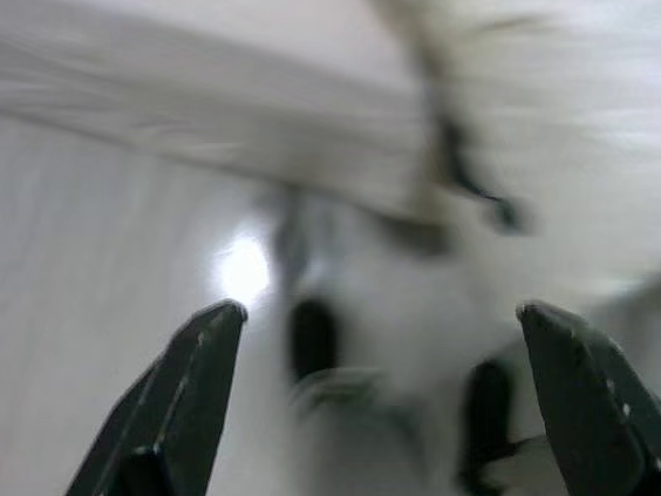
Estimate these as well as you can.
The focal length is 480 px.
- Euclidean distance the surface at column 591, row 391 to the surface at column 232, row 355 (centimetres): 7.2
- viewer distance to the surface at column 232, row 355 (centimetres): 10.9
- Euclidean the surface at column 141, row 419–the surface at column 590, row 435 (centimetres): 7.2
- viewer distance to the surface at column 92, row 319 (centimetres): 65.4
